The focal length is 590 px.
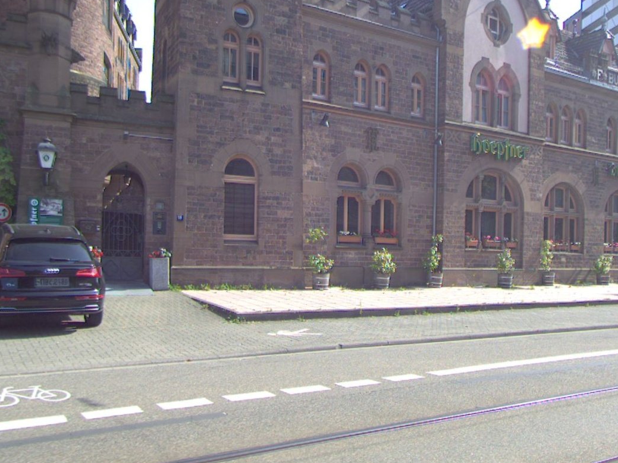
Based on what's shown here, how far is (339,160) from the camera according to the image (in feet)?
59.4

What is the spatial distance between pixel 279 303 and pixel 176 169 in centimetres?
484

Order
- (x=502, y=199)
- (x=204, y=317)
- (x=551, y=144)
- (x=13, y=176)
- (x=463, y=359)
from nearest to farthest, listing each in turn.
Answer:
(x=463, y=359) → (x=204, y=317) → (x=13, y=176) → (x=502, y=199) → (x=551, y=144)

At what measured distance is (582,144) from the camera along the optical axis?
24.3 meters

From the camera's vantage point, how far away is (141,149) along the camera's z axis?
14932mm

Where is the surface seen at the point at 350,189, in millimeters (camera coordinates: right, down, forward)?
(1267, -1248, 18270)

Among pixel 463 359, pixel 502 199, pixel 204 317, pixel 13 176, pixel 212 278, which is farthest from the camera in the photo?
pixel 502 199

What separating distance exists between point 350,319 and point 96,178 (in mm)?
7277

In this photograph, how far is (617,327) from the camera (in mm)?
12671

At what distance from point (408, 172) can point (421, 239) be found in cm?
222

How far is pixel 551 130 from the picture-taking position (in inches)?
922

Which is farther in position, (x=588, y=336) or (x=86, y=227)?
(x=86, y=227)

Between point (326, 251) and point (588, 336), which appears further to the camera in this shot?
point (326, 251)

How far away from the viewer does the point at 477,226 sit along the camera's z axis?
21136 millimetres

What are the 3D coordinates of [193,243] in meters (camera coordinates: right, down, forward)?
(-3.01, 0.30, 15.10)

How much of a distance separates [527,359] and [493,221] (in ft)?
45.5

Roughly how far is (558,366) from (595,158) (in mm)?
19848

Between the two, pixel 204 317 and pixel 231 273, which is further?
pixel 231 273

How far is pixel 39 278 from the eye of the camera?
30.0ft

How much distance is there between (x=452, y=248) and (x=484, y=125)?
432 cm

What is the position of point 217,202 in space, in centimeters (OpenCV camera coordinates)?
(-241, -74, 1545)

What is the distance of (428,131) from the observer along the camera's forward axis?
19715 millimetres

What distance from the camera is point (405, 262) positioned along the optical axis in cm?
1905
